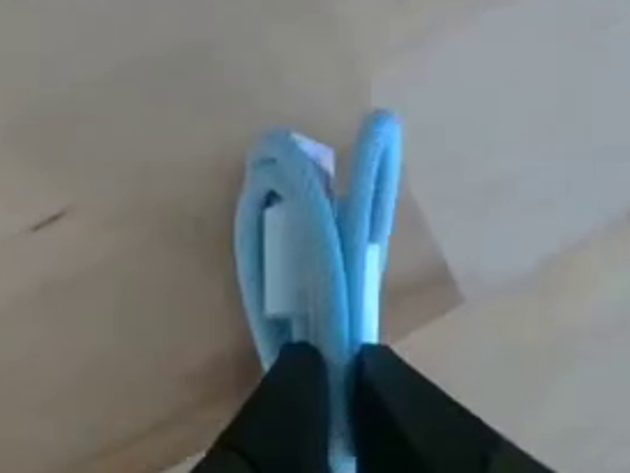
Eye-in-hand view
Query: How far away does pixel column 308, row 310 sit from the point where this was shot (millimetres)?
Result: Pixel column 308, row 310 sits 112 millimetres from the camera.
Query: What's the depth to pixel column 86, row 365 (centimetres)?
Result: Relative to the camera, pixel column 86, row 365 sits at a depth of 12 centimetres.
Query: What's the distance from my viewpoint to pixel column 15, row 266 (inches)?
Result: Pixel column 15, row 266 lies at roughly 5 inches from the camera.
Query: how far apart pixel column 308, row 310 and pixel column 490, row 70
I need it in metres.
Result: Pixel column 308, row 310 and pixel column 490, row 70 are 0.06 metres apart.
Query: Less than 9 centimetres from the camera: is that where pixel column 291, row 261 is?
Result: no
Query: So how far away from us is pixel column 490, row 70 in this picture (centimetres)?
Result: Pixel column 490, row 70 lies at roughly 14 centimetres from the camera.
